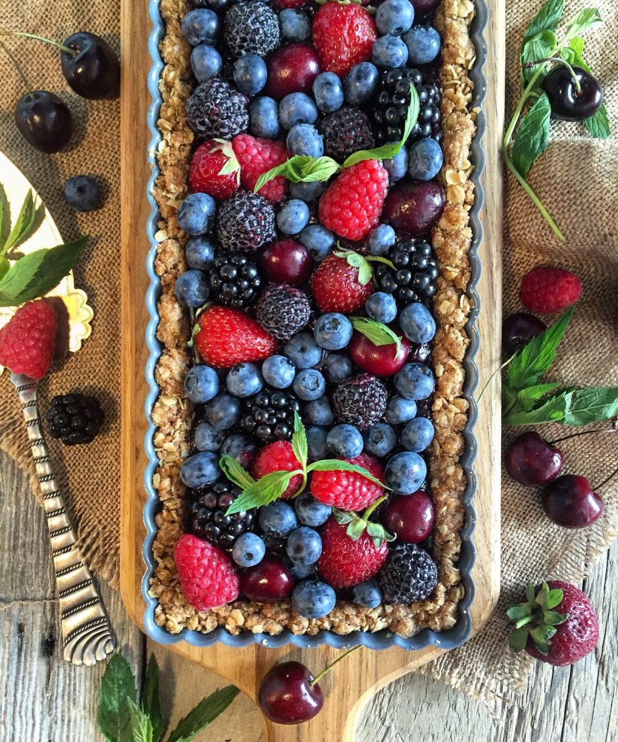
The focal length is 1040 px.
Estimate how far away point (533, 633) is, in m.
0.38
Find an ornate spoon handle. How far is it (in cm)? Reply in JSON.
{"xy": [67, 552], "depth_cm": 40.2}
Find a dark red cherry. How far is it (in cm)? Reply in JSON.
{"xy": [289, 694], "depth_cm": 35.8}
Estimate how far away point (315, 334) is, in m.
0.36
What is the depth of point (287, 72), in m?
0.36
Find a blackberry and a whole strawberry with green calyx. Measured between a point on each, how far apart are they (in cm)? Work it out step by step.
Blackberry: pixel (400, 104), depth ≈ 35.0 cm
Whole strawberry with green calyx: pixel (554, 623), depth ≈ 37.8 cm
Gap in the image plane ≈ 19.1 cm
Depth gap = 37.8 - 35.0 = 2.8 cm
Total distance = √(gap in the image plane² + depth gap²) = √(19.1² + 2.8²) = 19.3 cm
